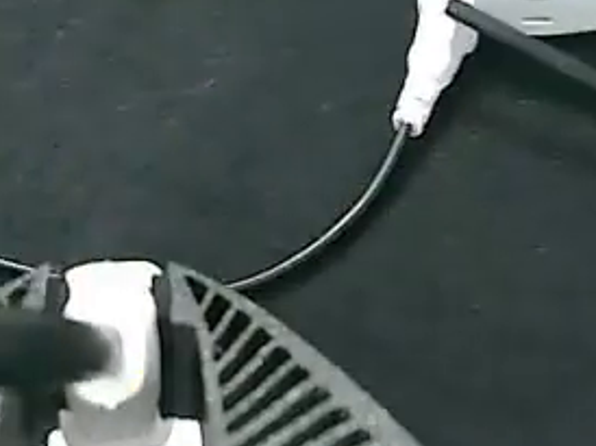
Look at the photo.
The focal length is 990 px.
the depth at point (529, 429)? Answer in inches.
Maybe 8.8 inches.
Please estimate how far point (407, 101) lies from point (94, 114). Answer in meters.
~0.084 meters
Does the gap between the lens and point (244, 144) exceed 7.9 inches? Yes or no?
yes
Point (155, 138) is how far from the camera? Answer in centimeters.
26.2 centimeters from the camera.
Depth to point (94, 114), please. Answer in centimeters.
Estimated at 26.5 centimeters.
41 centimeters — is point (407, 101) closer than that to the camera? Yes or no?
yes
